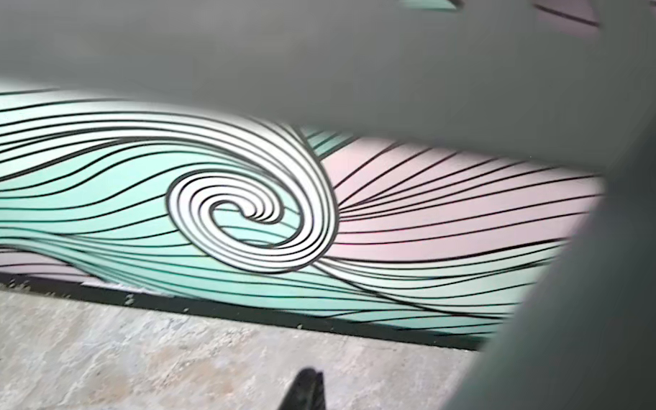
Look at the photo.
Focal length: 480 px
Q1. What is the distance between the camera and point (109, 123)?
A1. Estimated at 30.6 cm.

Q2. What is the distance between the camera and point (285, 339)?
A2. Estimated at 38.5 cm.

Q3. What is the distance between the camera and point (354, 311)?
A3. Estimated at 39.7 cm.

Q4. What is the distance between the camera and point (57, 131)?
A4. Estimated at 31.8 cm.

